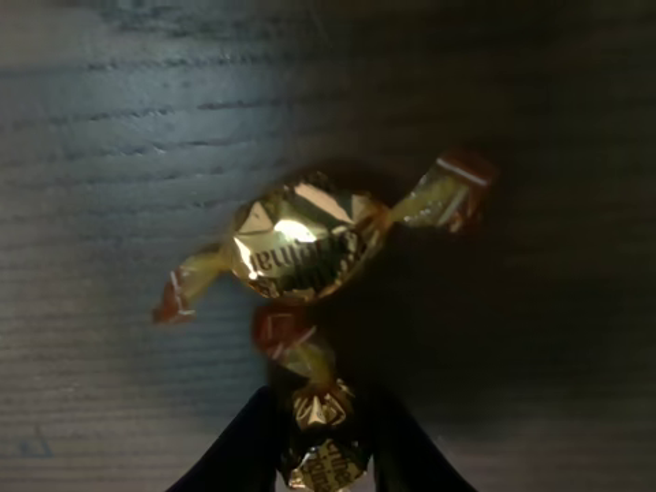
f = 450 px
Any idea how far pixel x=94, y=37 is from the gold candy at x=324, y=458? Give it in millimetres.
roughly 85 mm
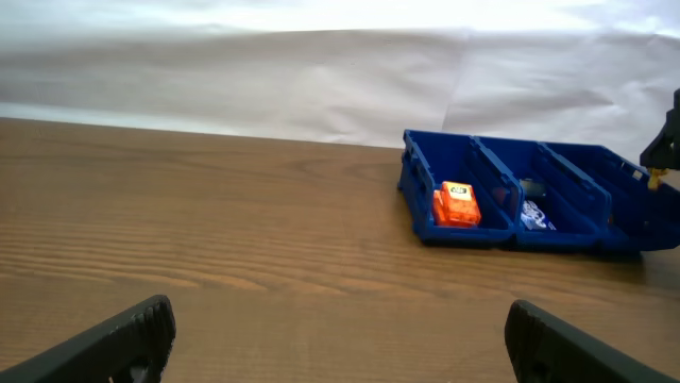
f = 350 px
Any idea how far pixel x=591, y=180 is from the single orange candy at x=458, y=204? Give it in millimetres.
roughly 154 mm
